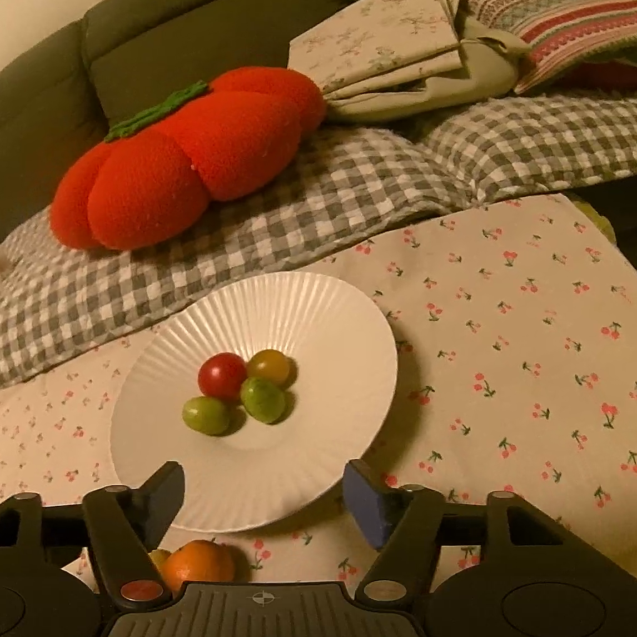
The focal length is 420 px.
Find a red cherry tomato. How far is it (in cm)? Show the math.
Position in the image: (222, 373)
Opposite edges: (217, 397), (227, 352)
Size in the image = sqrt((227 - 217)^2 + (397 - 352)^2) = 46 px
True size ≈ 3.4 cm
Distance from the camera = focal length * true size / size in the image = 420 * 3.4 / 46 = 31.0 cm
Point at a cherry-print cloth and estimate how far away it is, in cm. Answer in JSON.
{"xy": [546, 380], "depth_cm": 22.6}
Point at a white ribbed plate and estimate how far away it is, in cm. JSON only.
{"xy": [256, 476], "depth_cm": 25.2}
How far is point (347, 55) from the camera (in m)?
0.45
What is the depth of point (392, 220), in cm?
34.2
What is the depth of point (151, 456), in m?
0.28
